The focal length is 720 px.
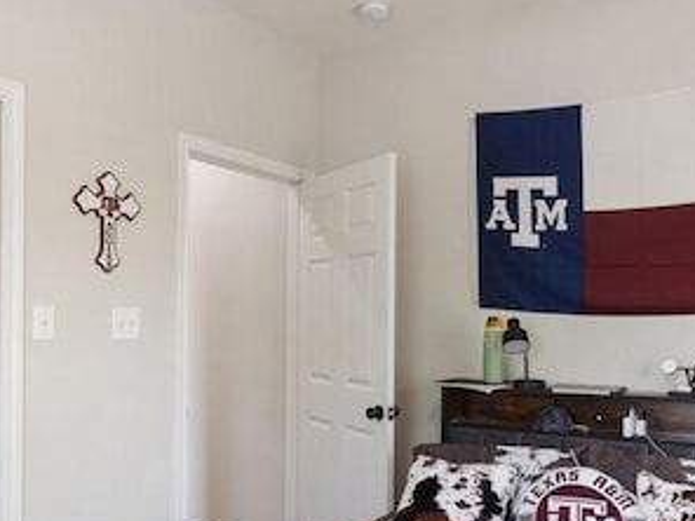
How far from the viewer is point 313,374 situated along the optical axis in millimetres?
3537

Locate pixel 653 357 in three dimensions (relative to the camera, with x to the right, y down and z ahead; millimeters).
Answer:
(1227, 394, 2792)

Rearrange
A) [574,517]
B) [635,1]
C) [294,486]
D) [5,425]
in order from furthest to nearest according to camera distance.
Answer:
1. [294,486]
2. [635,1]
3. [5,425]
4. [574,517]

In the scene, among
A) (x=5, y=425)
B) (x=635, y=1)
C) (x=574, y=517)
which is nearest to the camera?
(x=574, y=517)

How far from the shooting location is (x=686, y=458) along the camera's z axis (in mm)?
2443

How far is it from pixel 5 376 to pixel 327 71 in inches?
88.9

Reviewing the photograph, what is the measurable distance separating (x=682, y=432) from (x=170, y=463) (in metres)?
2.01

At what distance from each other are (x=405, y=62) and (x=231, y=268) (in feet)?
4.99

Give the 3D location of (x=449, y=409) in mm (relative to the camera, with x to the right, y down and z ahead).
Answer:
(446, 652, 3037)

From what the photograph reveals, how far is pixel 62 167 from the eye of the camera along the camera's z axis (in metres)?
2.64

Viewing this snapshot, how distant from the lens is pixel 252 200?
4.14 m

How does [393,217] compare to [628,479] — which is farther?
[393,217]

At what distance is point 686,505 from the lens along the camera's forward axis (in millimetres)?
1869

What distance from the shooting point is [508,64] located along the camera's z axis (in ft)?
10.8

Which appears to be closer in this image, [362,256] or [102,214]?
[102,214]

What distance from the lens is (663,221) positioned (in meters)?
2.82

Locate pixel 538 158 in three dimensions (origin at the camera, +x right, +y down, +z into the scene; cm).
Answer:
(83, -43, 313)

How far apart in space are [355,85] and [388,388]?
161 centimetres

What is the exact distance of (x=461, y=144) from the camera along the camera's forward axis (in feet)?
11.1

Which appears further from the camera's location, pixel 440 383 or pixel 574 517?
pixel 440 383

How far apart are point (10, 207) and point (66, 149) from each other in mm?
326

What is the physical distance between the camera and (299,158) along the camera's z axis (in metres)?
3.73

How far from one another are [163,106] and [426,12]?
4.07 ft
